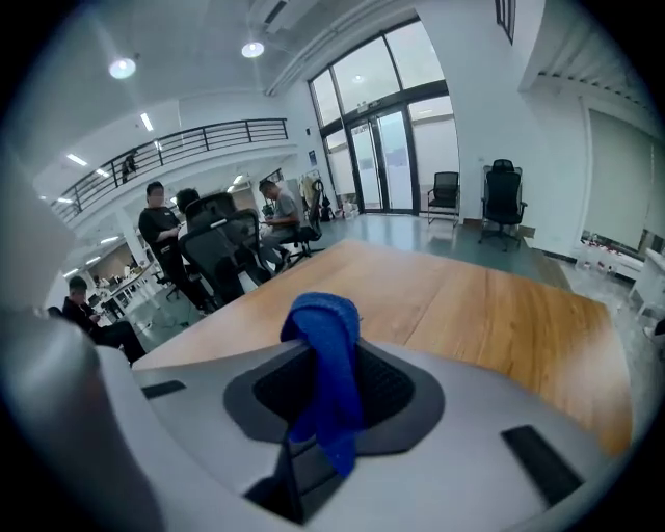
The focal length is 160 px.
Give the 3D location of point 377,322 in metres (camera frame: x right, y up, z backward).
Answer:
(0.090, -0.124, -0.303)

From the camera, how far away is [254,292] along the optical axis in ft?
1.63

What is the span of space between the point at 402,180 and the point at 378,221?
1.14m

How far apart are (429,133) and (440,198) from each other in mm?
1364

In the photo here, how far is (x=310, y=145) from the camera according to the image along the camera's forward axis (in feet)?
13.68

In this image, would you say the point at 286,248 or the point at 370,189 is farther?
the point at 370,189

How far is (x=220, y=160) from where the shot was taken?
135.49 inches

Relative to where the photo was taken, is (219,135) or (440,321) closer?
(440,321)

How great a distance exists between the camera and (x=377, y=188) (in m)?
3.77

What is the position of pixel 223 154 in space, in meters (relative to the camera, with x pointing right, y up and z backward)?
(-3.099, 3.049, -3.372)

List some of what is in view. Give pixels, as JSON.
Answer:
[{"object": "blue cloth", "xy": [325, 364]}]

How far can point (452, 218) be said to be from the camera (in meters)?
2.73

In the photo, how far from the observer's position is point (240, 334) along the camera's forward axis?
34.0cm

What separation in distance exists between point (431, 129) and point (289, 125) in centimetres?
453.0

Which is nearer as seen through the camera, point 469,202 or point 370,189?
point 469,202

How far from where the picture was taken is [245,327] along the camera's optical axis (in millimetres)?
357

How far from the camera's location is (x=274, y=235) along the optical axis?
191.8 centimetres

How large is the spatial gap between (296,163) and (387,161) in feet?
10.77
